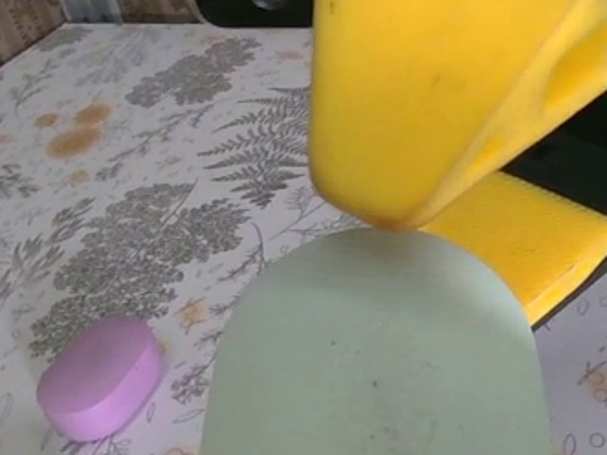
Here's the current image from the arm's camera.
If you guide a person facing the camera toward the pink puck by clock directions, with 12 straight ahead, is it closer to 9 o'clock or 3 o'clock?
3 o'clock
Which way should the pink puck slide to get closer to the centre of the photo, right or left?
right
